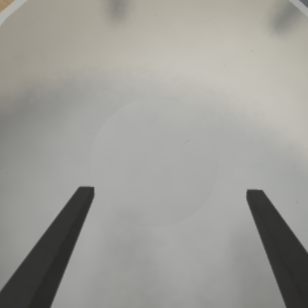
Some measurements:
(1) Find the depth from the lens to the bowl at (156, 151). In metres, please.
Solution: 0.202m
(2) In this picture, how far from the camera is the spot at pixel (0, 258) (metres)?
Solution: 0.158m
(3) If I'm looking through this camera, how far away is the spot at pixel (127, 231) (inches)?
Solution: 7.9in
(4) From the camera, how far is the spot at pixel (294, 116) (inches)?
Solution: 7.4in
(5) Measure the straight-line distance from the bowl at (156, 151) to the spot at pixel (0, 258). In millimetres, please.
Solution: 98mm
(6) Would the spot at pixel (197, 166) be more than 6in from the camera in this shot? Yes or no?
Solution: Yes
